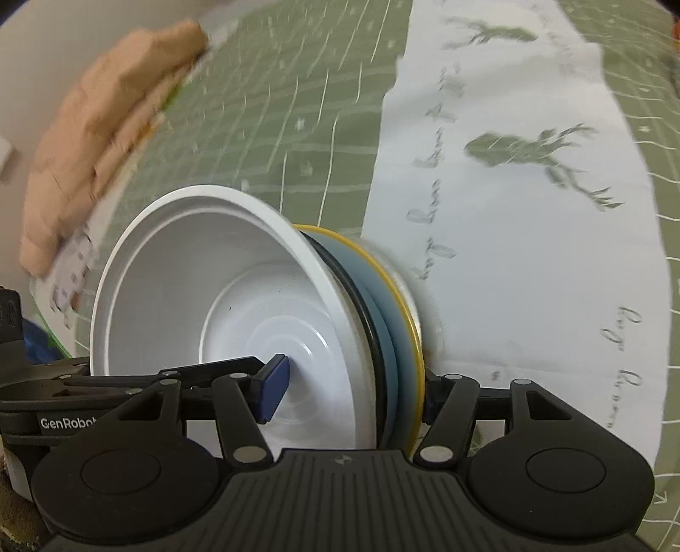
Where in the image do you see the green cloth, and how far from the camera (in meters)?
[297,106], 0.380 meters

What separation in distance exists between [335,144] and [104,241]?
0.47 meters

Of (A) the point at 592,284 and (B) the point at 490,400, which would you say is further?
(A) the point at 592,284

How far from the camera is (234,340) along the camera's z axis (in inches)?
6.23

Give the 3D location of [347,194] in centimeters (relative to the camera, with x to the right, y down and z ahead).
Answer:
(0.4, -9.3, 30.5)

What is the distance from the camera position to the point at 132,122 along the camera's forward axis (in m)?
0.55

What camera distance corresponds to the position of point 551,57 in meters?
0.25

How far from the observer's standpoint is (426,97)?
29.0cm

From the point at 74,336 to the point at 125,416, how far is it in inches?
22.59

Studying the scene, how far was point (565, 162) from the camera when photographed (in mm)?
232

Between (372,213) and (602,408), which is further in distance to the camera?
(372,213)

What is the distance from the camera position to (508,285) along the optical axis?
22.5cm

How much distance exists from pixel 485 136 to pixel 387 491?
32.2 centimetres

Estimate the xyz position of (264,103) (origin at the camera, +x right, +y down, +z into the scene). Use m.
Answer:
(-0.121, -0.282, 0.414)

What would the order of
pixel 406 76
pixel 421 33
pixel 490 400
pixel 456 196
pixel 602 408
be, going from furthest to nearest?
pixel 421 33, pixel 406 76, pixel 456 196, pixel 602 408, pixel 490 400

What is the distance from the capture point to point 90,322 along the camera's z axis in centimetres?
40.3

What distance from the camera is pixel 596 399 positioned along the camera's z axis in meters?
0.17

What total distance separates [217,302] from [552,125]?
34.8 cm
